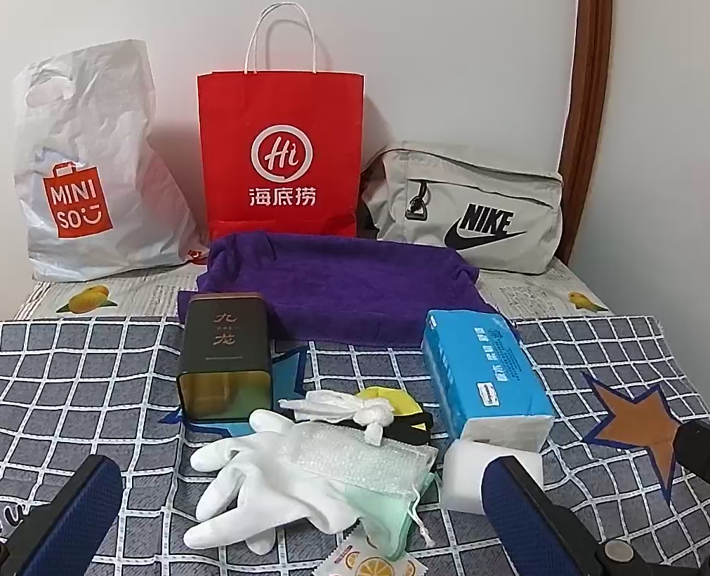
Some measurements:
I want to know how far pixel (584, 161) is from the camera.
A) 0.800 metres B) 0.375 metres

A

Range to pixel (27, 116)?
A) 0.388 metres B) 0.947 metres C) 0.606 metres D) 0.248 metres

A

How far is pixel (25, 144) beyond pixel (83, 544) as seen from the camera?
A) 0.948 metres B) 0.674 metres C) 0.340 metres D) 0.479 metres

C

Could you estimate how far pixel (258, 69) is from the camera?
A) 4.897 metres B) 0.624 metres C) 1.241 metres D) 2.465 metres

B

Camera distance of pixel (253, 275)?
A) 1.938 metres B) 0.576 metres C) 0.314 metres D) 1.056 metres

B

How far is pixel (459, 541) from me, looking through this camera?
A) 0.403 metres B) 0.280 metres

B

